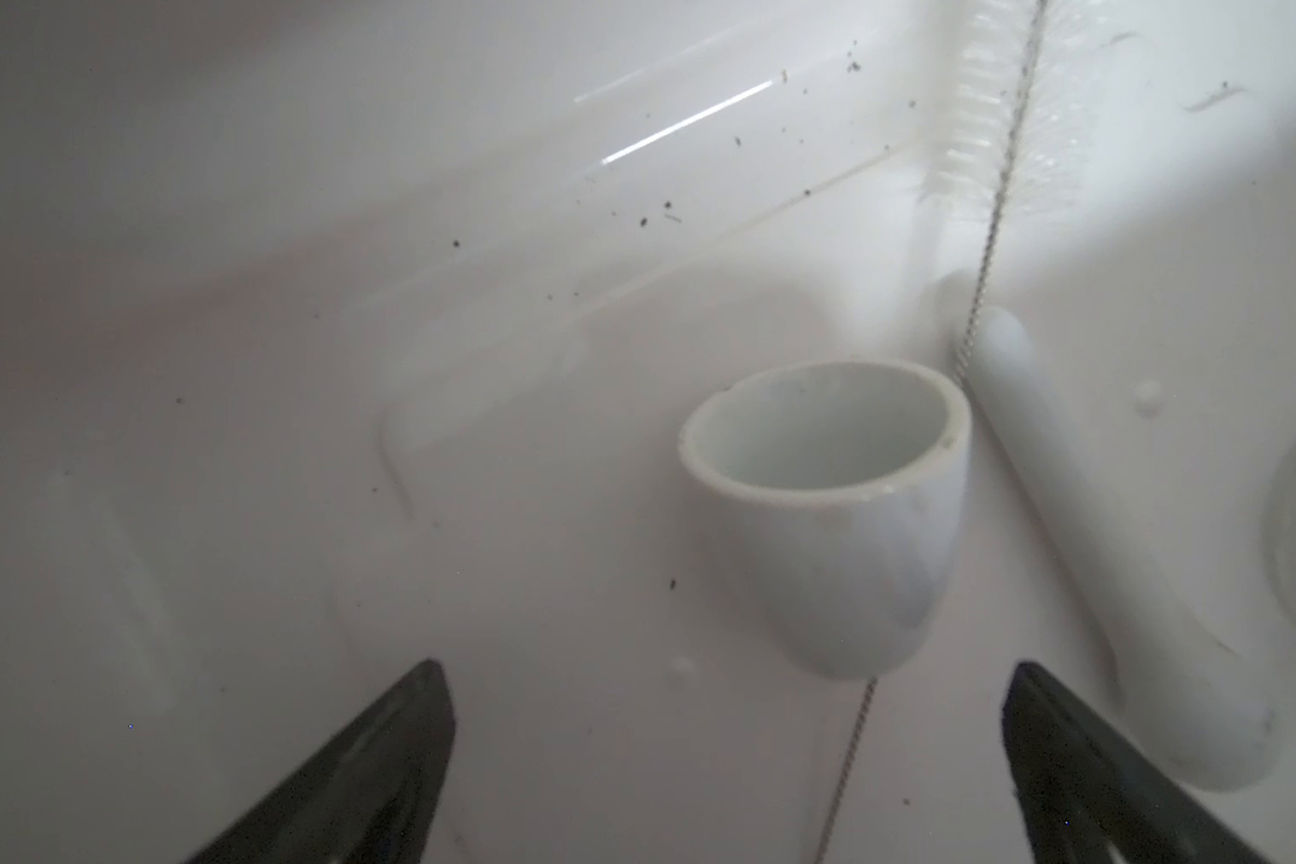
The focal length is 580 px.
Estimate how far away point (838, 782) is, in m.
0.112
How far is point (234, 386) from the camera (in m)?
0.091
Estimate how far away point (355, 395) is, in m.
0.095
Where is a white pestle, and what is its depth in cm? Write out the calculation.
Location: (1104, 565)
Endpoints: (967, 371), (1252, 783)
Size in pixels = √((1252 − 967)² + (783 − 371)²) = 501 px
Actual size ≈ 9.8 cm
Distance from the camera = focal length × actual size / size in pixels = 580 × 9.8 / 501 = 11.3 cm
